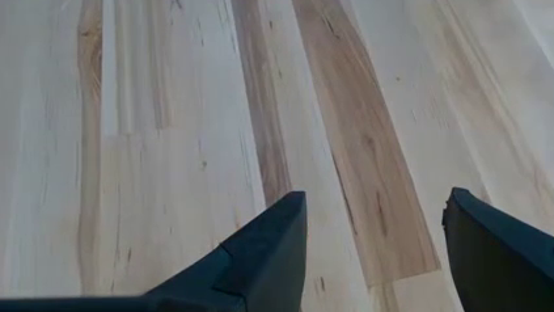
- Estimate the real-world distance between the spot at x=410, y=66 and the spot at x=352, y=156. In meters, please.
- Roughly 0.084 m
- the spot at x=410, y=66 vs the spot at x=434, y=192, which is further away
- The spot at x=410, y=66
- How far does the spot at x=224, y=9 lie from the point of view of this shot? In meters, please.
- Roughly 0.310 m
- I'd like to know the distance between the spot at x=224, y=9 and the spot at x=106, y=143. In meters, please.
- Roughly 0.124 m
